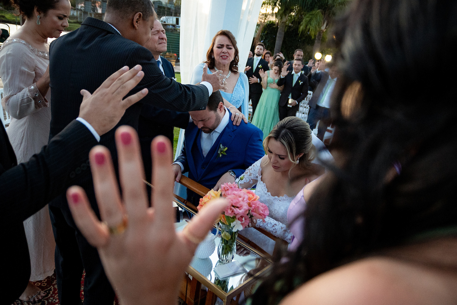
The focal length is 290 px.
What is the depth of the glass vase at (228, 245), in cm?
196.2
